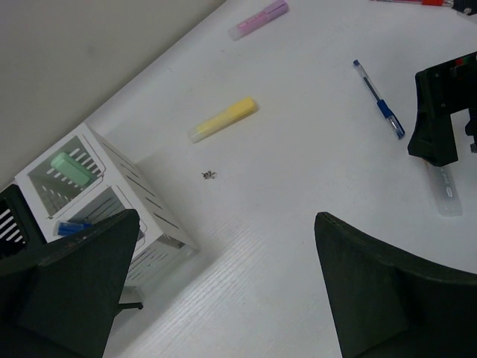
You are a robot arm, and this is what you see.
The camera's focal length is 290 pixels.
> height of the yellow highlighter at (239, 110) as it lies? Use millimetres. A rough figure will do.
16
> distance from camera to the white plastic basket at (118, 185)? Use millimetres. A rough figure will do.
318
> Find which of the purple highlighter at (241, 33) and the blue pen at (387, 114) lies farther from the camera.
purple highlighter
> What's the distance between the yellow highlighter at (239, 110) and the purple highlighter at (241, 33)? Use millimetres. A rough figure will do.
170
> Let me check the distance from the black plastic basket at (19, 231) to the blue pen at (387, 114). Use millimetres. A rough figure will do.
534
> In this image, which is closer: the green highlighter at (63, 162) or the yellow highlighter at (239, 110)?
green highlighter
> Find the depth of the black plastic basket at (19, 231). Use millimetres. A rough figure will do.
384
